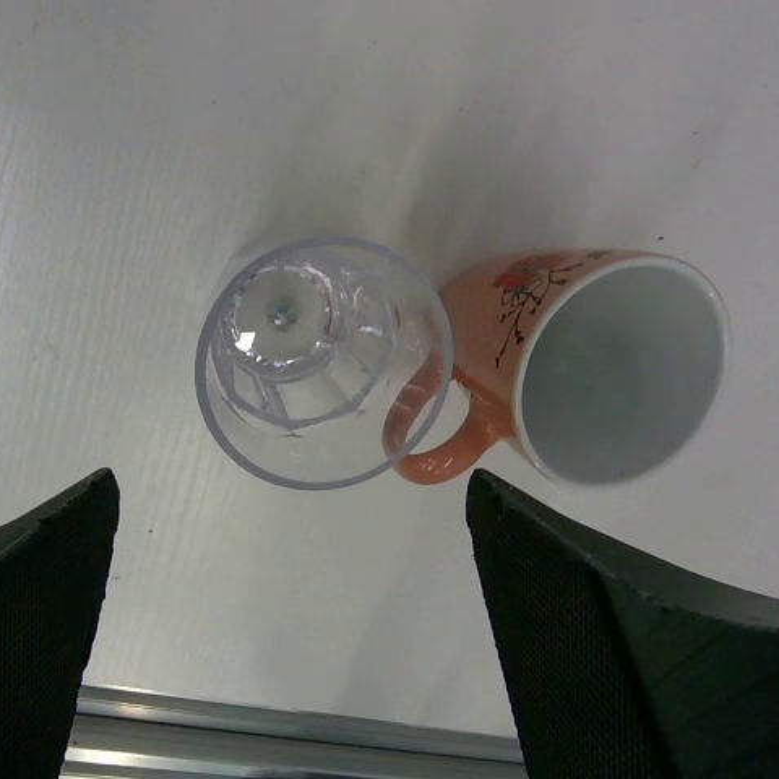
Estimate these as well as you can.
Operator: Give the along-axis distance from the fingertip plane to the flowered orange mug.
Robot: About 0.104 m
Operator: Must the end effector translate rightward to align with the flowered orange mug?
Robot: Yes
